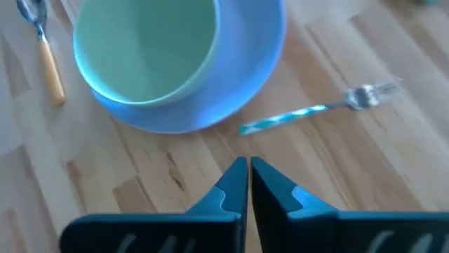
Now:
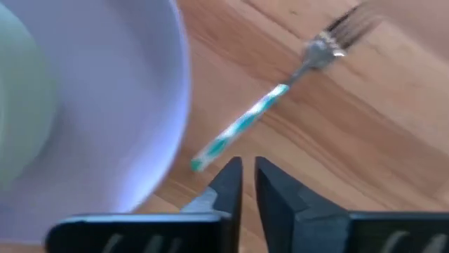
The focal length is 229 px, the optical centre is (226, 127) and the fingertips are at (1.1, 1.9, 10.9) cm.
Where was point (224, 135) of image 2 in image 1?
[271, 119]
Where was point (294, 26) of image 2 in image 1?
[346, 74]
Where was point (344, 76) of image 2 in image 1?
[368, 120]
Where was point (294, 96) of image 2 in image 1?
[328, 117]
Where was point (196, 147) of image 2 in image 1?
[248, 119]
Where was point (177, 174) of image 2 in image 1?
[226, 132]
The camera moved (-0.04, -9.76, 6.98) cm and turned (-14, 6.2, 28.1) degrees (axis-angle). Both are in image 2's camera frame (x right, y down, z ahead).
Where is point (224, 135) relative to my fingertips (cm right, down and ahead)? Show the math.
In image 1: (271, 119)
Lens distortion: small
Corrected for the turn = (271, 119) rotated by (14, -6.2, -28.1) degrees = (225, 49)
Shift in y = 49 - 135 = -86 px
Pixels from centre = 49 - 127 = -78 px
Depth = (focal length × move down - pixels from centre × move ahead) / shift = (229 × (-9.76) - (-78) × 6.98) / (-86) = (-2235.04 - (-544.44)) / (-86) = -1690.6 / (-86) = 19.7 cm
Right of the camera = (x - centre x) × depth / focal length = (224 - 226) × 19.7 / 229 = -0.2 cm
Down from the camera = (y - centre y) × depth / focal length = (135 - 127) × 19.7 / 229 = 0.7 cm
Offset = (right, down, depth) - fingertips = (-0.2, 0.7, 19.7) - (1.1, 1.9, 10.9) = (-1.3, -1.2, 8.8) cm
Between the fingers? no
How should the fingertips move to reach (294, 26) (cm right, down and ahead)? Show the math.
In image 1: (346, 74)
Lens distortion: small
Corrected for the turn = (346, 74) rotated by (14, -6.2, -28.1) degrees = (274, -34)
Shift in y = -34 - 26 = -60 px
Pixels from centre = -34 - 127 = -161 px
Depth = (focal length × move down - pixels from centre × move ahead) / shift = (229 × (-9.76) - (-161) × 6.98) / (-60) = (-2235.04 - (-1123.78)) / (-60) = -1111.26 / (-60) = 18.5 cm
Right of the camera = (x - centre x) × depth / focal length = (294 - 226) × 18.5 / 229 = 5.5 cm
Down from the camera = (y - centre y) × depth / focal length = (26 - 127) × 18.5 / 229 = -8.2 cm
Offset = (right, down, depth) - fingertips = (5.5, -8.2, 18.5) - (1.1, 1.9, 10.9) = (4.4, -10.1, 7.6) cm
Between the fingers? no
